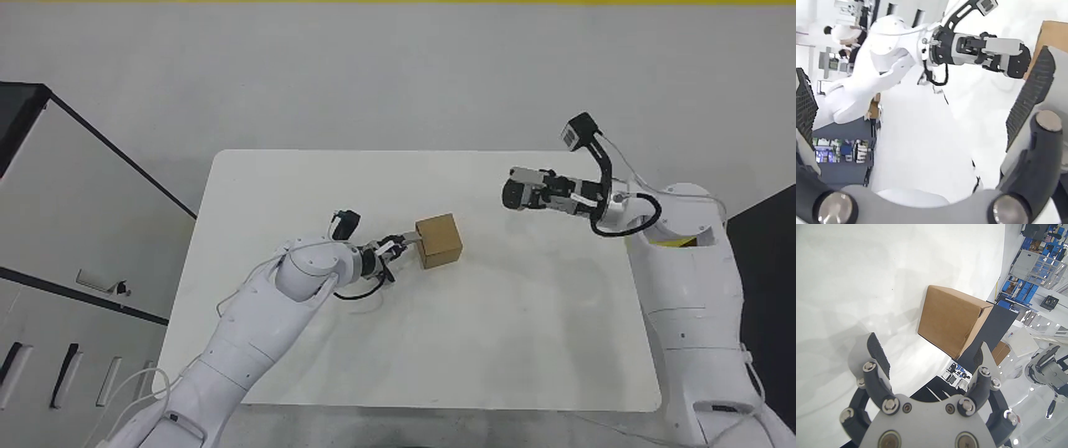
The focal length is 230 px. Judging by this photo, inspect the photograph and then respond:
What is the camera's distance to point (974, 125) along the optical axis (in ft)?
1.869

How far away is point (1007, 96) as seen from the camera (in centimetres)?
46.3

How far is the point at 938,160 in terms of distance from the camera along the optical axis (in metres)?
2.587

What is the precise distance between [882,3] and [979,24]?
0.617m

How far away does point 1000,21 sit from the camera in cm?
47.9

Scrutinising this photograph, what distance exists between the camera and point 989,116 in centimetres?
51.9

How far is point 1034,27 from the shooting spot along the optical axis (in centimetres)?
39.2

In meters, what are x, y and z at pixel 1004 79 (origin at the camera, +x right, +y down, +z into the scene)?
(0.143, -0.065, 0.473)

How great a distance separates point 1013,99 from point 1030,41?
0.113m

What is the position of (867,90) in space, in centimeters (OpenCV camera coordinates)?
(-15.3, -5.0, 52.8)

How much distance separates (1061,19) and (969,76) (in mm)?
283

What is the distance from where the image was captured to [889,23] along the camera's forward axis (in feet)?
1.295

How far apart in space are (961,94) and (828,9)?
6.139m

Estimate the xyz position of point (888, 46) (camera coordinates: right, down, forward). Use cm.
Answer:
(-8.2, -11.4, 38.9)

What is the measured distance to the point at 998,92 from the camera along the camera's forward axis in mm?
490

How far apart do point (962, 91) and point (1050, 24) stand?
372 mm

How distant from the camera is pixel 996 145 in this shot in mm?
494
